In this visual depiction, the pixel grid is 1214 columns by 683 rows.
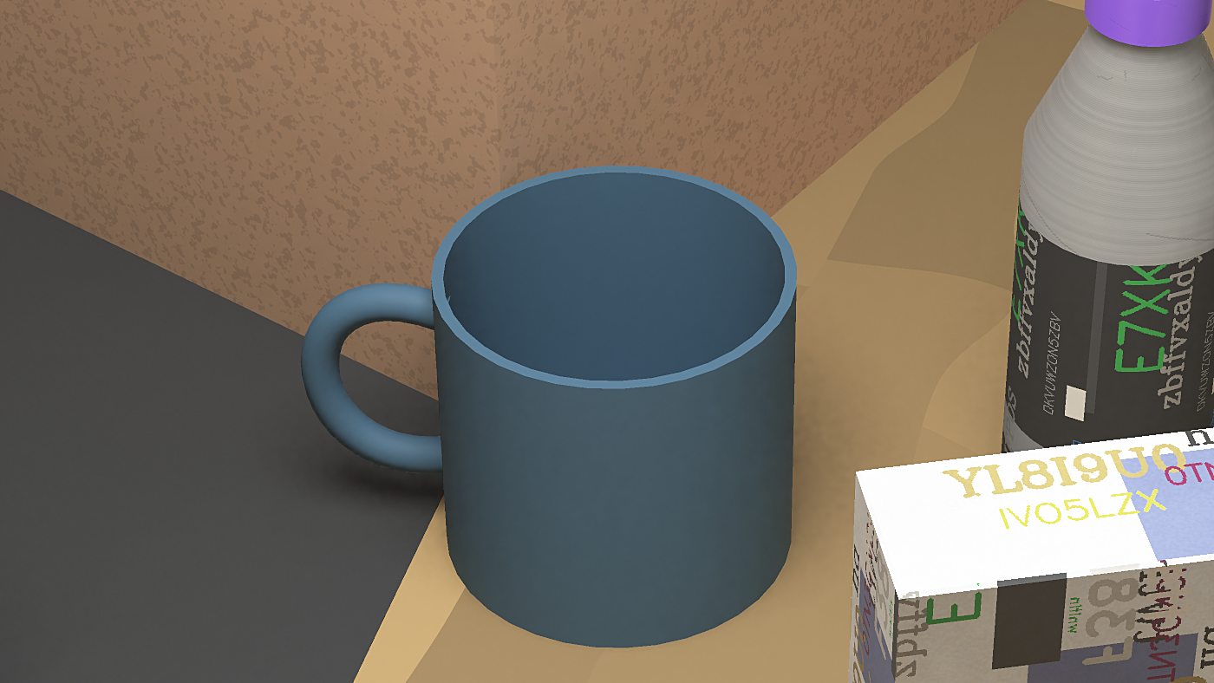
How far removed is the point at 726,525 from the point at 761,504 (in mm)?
13

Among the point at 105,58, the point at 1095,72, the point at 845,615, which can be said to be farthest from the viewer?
the point at 105,58

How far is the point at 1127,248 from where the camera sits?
85.3 cm

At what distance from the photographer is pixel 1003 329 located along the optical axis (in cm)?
99.9

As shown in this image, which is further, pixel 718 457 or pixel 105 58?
pixel 105 58

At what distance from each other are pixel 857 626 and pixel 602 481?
169 mm

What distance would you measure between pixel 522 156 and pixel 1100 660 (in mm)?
287

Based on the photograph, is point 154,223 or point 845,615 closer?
point 845,615

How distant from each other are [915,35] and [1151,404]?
0.224 m

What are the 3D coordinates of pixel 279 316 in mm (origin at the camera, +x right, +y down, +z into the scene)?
(-93, -7, 1005)

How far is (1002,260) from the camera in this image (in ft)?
3.361

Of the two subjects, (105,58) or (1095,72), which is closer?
(1095,72)

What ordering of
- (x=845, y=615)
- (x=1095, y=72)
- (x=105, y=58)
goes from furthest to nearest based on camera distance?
(x=105, y=58) → (x=845, y=615) → (x=1095, y=72)

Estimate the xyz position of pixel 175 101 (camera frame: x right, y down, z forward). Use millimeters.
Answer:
(-120, -67, 982)

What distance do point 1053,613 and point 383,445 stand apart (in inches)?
11.60

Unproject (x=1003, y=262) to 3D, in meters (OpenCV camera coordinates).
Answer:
(0.115, -0.023, 1.024)

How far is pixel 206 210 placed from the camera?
1.000m

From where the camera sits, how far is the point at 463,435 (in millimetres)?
883

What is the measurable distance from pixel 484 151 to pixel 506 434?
8.4 cm

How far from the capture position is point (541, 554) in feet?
2.907

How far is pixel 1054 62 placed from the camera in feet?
3.619

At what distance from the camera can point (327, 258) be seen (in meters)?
0.976

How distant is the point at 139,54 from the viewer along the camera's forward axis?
98.1cm
